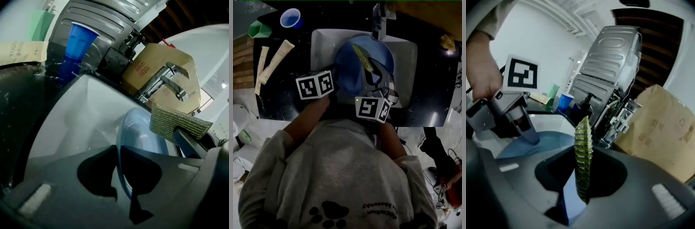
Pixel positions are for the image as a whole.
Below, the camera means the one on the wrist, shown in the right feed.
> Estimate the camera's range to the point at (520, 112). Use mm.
99 mm
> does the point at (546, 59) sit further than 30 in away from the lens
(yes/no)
yes
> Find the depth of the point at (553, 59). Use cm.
154.1 cm
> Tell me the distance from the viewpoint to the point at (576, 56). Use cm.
189.4 cm
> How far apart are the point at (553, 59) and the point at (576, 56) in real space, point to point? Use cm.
84.1 cm
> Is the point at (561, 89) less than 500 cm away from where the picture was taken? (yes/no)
yes
